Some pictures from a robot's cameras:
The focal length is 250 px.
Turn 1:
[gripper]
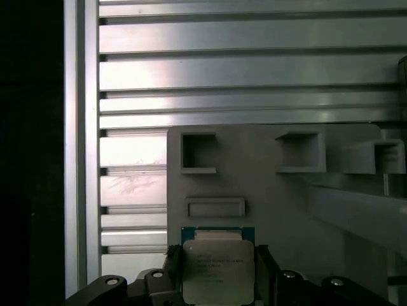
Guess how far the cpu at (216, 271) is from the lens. 14.9 centimeters
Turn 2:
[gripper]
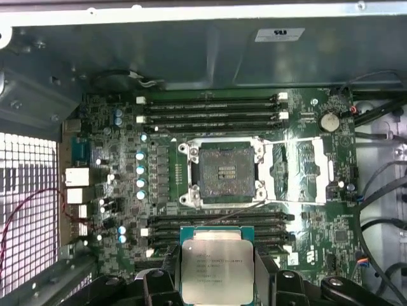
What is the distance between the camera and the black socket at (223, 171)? 27.1 centimeters
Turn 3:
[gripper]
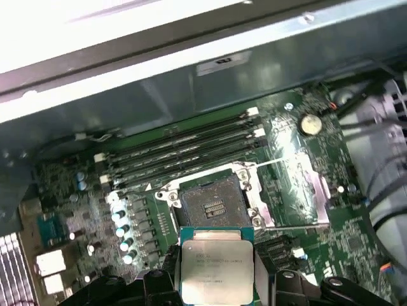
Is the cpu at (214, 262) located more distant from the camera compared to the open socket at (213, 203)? no
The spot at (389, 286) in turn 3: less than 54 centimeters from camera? yes
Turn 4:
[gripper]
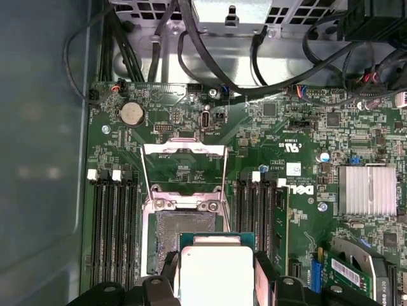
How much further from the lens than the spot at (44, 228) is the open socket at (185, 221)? 4.7 centimeters
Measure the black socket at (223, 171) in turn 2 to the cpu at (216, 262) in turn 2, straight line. 13.1 centimeters
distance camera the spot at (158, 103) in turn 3 17.3 centimeters
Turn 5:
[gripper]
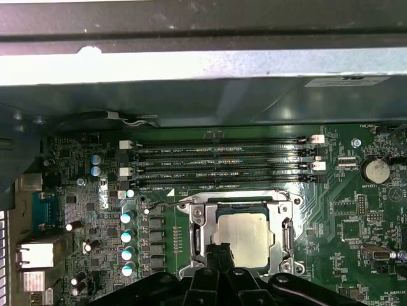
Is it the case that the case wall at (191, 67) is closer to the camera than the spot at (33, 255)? yes
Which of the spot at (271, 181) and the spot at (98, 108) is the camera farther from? the spot at (271, 181)
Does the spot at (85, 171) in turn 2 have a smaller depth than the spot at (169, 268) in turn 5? no
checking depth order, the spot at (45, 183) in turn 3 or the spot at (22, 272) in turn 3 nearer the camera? the spot at (22, 272) in turn 3
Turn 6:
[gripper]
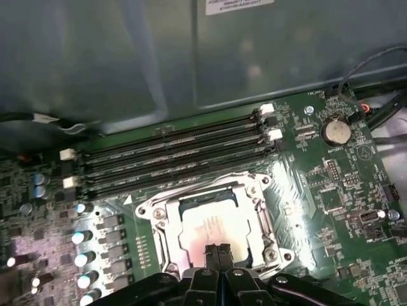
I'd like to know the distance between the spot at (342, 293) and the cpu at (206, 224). 10.7 centimeters
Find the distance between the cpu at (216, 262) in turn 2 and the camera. 14.9 centimeters
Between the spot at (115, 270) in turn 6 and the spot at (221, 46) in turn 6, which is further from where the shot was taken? the spot at (115, 270) in turn 6
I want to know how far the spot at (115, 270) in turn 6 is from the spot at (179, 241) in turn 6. 4.7 centimeters
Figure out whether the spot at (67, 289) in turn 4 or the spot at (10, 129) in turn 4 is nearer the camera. the spot at (10, 129) in turn 4
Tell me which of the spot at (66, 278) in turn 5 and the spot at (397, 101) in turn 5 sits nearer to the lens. the spot at (397, 101) in turn 5
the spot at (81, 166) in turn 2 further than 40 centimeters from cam no
